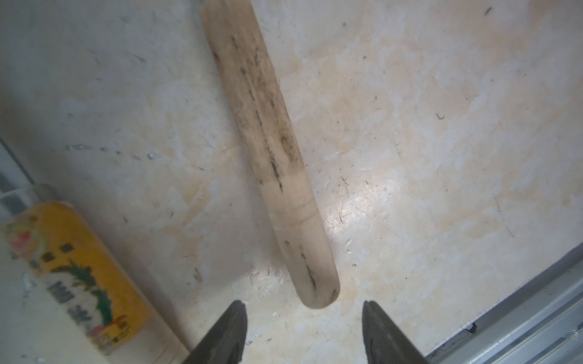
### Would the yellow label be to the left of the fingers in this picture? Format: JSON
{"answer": true}

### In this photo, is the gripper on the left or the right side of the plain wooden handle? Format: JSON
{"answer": "right"}

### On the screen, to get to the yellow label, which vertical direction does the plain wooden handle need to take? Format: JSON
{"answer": "down"}

